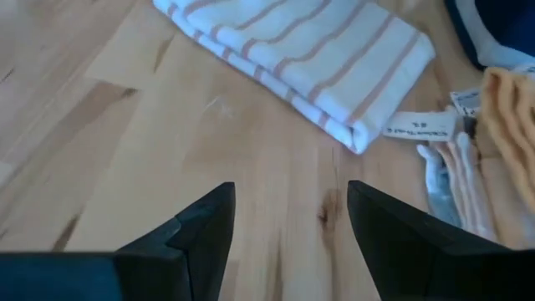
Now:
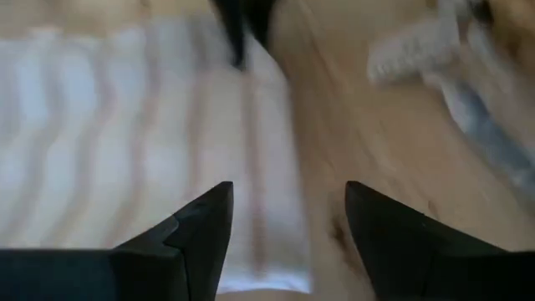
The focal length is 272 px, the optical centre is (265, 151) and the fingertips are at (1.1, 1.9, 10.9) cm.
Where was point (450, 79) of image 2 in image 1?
[435, 156]
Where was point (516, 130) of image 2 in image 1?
[461, 209]
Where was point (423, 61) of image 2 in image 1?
[423, 136]
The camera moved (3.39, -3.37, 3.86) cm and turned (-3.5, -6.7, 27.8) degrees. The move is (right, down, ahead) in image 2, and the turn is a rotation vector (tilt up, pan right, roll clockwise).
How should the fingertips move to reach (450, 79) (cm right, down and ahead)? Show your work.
Same point in image 1: (435, 156)
Lens distortion: small
Without the rotation = (435, 156) rotated by (3.5, 6.7, -27.8) degrees = (460, 44)
Shift in y = 44 − 79 = -35 px
Pixels from centre = 44 − 151 = -107 px
Depth = (focal length × move down − pixels from centre × move ahead) ÷ shift = (272 × (-3.37) − (-107) × 3.86) ÷ (-35) = (-916.64 − (-413.02)) ÷ (-35) = -503.62 ÷ (-35) = 14.4 cm
Right of the camera = (x − centre x) × depth ÷ focal length = (450 − 265) × 14.4 ÷ 272 = 9.8 cm
Down from the camera = (y − centre y) × depth ÷ focal length = (79 − 151) × 14.4 ÷ 272 = -3.8 cm
From the fingertips = (right, down, depth) − fingertips = (9.8, -3.8, 14.4) − (1.1, 1.9, 10.9) = (8.7, -5.7, 3.5) cm
Between the fingers? no
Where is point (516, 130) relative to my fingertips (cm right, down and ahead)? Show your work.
Same point in image 1: (461, 209)
Lens distortion: small
Without the rotation = (461, 209) rotated by (3.5, 6.7, -27.8) degrees = (514, 82)
Shift in y = 82 − 130 = -48 px
Pixels from centre = 82 − 151 = -69 px
Depth = (focal length × move down − pixels from centre × move ahead) ÷ shift = (272 × (-3.37) − (-69) × 3.86) ÷ (-48) = (-916.64 − (-266.34)) ÷ (-48) = -650.3 ÷ (-48) = 13.5 cm
Right of the camera ≈ 12.6 cm
Down from the camera ≈ -1.0 cm
From the fingertips = (right, down, depth) − fingertips = (12.6, -1.0, 13.5) − (1.1, 1.9, 10.9) = (11.5, -2.9, 2.6) cm
Between the fingers? no
